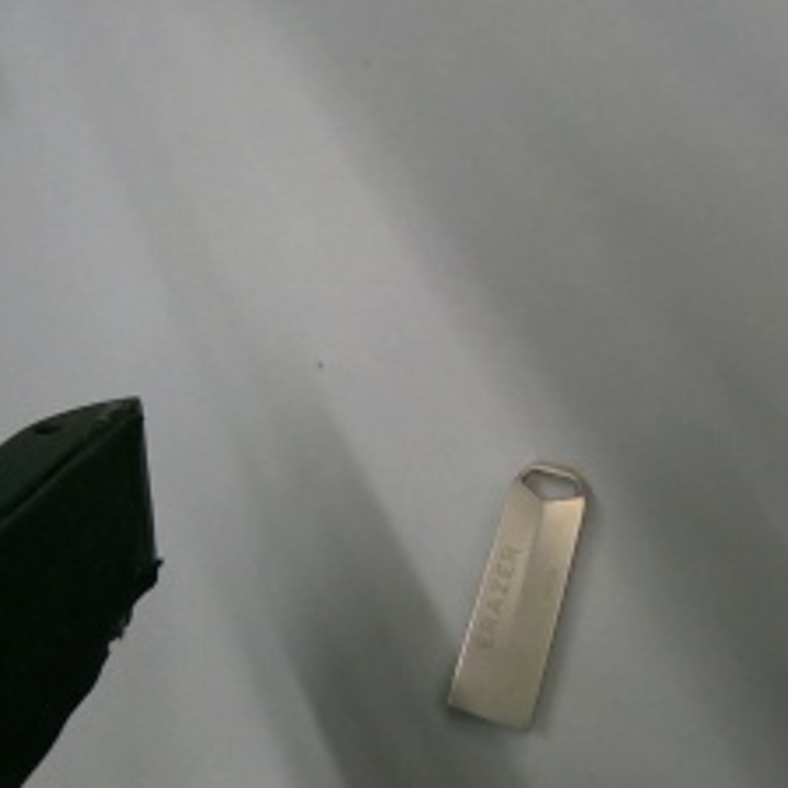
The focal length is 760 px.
Not the length, the width: how wide is the thin metal strip seen at x=520, y=600? Use cm. No need to be exact.
Answer: 1 cm
please estimate depth for the thin metal strip seen at x=520, y=600
Use cm. No need to be exact.
Answer: 11 cm
How long would the thin metal strip seen at x=520, y=600 be if I held it up to a ruler? Use cm. No need to be exact.
Answer: 4 cm
